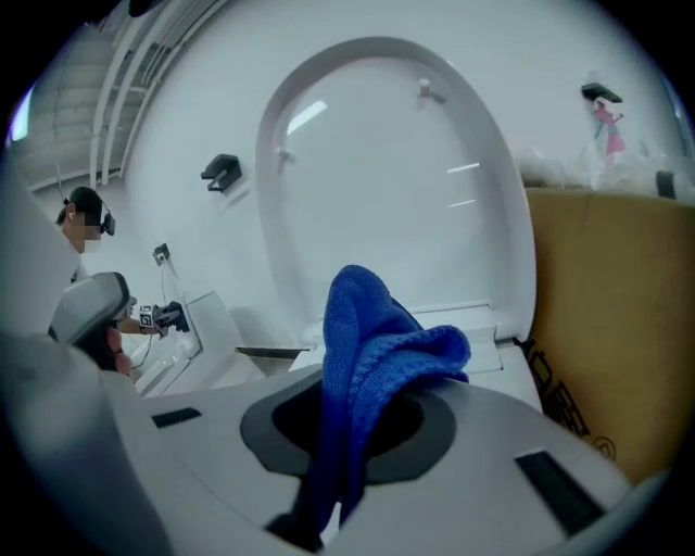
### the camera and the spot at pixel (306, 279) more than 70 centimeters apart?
No.

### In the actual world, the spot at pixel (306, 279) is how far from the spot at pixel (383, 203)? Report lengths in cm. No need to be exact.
20 centimeters.

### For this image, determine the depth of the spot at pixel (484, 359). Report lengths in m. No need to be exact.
0.16 meters.

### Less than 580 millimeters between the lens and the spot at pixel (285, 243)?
Yes.

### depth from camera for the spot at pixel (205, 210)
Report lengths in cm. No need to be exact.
71 centimeters.

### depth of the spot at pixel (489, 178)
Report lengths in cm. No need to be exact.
15 centimeters.

